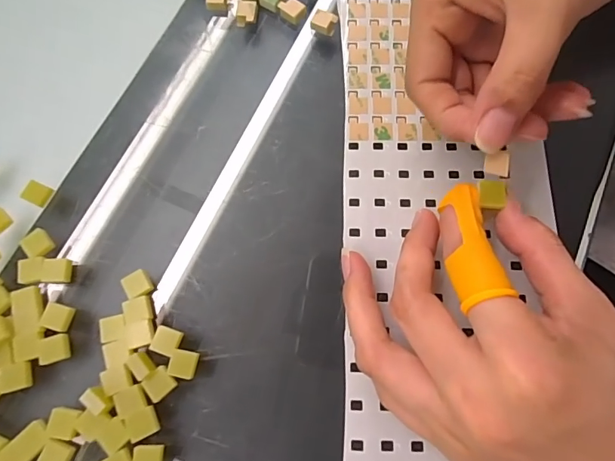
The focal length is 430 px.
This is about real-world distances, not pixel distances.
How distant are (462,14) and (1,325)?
0.23 meters

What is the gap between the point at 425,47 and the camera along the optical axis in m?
0.17

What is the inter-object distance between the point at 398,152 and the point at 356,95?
0.04 meters

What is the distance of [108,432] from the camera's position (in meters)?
0.18

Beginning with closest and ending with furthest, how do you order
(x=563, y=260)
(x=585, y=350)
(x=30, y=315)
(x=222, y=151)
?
(x=585, y=350), (x=563, y=260), (x=30, y=315), (x=222, y=151)

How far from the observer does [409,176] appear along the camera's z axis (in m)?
0.21

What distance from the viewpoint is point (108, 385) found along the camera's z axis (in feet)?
0.60

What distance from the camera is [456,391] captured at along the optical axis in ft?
0.47

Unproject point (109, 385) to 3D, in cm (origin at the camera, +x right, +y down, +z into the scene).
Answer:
(-8.1, 6.3, 18.5)

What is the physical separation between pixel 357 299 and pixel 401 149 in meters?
0.08

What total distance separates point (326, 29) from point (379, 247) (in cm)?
12.0

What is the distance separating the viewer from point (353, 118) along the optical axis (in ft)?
0.70

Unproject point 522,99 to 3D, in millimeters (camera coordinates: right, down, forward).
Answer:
(75, -46, 147)

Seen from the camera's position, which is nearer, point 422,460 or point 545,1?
point 545,1

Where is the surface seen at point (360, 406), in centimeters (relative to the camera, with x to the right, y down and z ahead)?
(2.2, 7.2, 18.2)

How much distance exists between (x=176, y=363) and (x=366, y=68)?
167 millimetres

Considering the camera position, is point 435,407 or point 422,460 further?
point 422,460

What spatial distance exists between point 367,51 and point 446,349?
0.15 metres

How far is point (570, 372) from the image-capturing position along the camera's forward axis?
12.9 cm

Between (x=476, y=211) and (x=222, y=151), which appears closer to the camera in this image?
(x=476, y=211)

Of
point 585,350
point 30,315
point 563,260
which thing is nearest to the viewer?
point 585,350

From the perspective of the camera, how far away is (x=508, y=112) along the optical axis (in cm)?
15.1

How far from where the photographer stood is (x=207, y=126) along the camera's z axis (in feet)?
3.20
